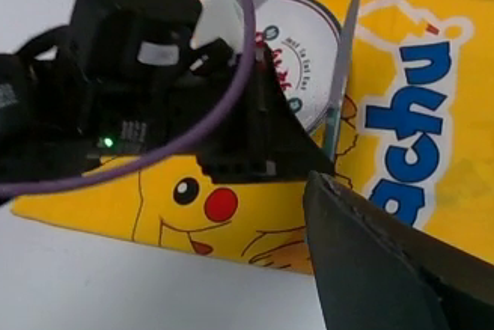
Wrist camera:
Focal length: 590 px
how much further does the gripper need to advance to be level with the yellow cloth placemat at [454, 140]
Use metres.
Around 0.223 metres to go.

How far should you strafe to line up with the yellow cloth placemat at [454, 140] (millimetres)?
It's 246 millimetres to the right.

